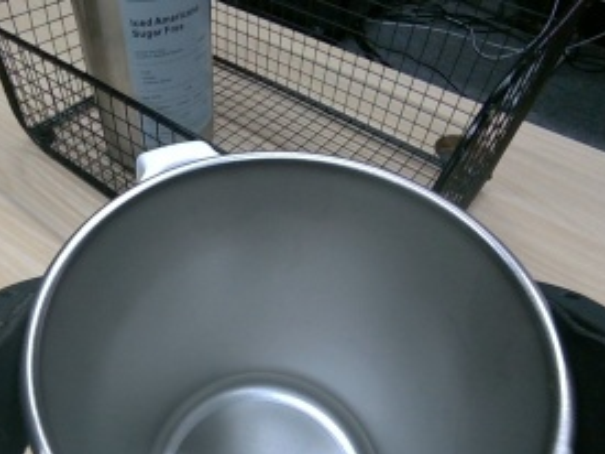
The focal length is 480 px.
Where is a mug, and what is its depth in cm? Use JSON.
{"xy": [300, 364], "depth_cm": 11.0}
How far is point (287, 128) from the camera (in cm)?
42.1
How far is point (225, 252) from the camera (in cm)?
9.7
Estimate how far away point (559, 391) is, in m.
0.066
